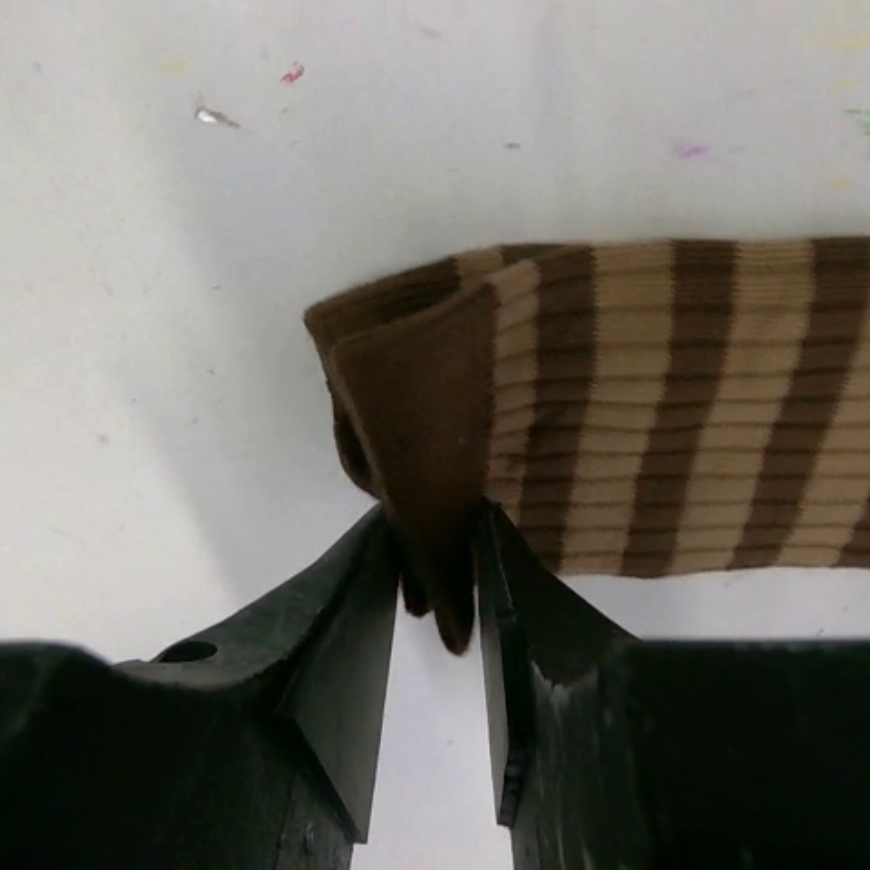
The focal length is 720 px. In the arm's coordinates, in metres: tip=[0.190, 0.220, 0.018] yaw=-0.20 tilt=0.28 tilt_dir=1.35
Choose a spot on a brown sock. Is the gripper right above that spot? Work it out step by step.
Brown sock: at (667, 406)
Where the gripper would land: (436, 520)
Error right in the picture ≈ 0.045 m
Error up in the picture ≈ 0.026 m
Picture right, in the arm's axes = (cos(yaw), sin(yaw)) = (cos(-0.20), sin(-0.20)) = (0.980, -0.199)
Picture up, in the arm's axes = (-sin(yaw), cos(yaw)) = (0.199, 0.980)
Move = error right × picture right + error up × picture up = 0.045 × (0.980, -0.199) + 0.026 × (0.199, 0.980) = (0.049, 0.017) m
New position = tip + move = (0.190, 0.220) + (0.049, 0.017) = (0.239, 0.237) m
Length of the move = √(0.049² + 0.017²) = 0.052 m
Lined up (within 0.02 m)? 0.052 ≥ 0.02, so no
